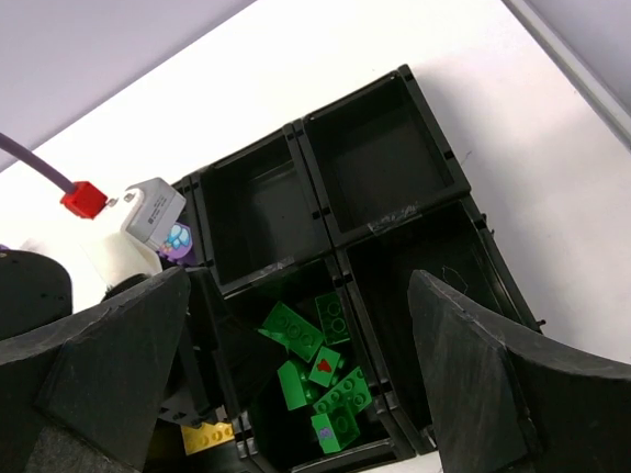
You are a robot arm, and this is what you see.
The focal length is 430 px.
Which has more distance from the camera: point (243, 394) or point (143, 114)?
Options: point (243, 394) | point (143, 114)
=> point (143, 114)
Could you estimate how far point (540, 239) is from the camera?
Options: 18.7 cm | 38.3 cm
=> 38.3 cm
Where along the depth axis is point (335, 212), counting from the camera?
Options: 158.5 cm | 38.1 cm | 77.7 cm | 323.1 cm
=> 38.1 cm
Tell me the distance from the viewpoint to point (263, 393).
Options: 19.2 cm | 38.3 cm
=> 38.3 cm
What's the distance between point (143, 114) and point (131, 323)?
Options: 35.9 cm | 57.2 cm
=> 57.2 cm
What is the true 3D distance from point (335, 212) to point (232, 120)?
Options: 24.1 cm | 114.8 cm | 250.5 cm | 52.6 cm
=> 24.1 cm
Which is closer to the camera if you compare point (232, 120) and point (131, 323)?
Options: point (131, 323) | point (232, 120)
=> point (131, 323)
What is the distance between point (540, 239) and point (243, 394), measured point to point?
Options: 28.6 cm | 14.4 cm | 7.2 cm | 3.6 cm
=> 28.6 cm
